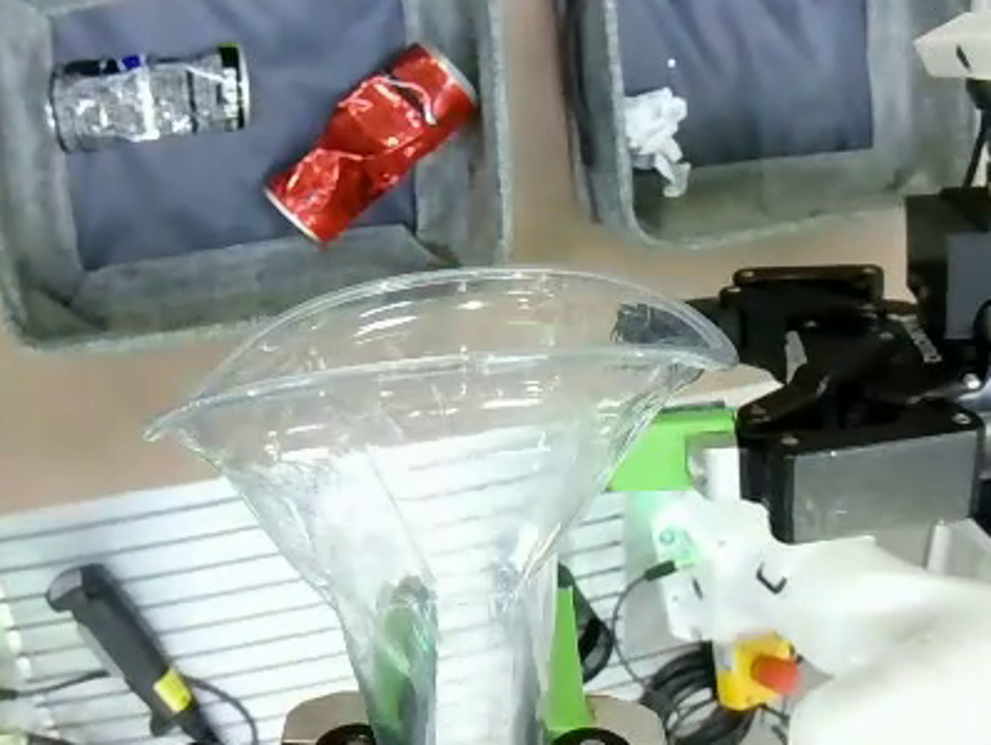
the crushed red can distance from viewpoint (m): 0.484
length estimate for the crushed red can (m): 0.125
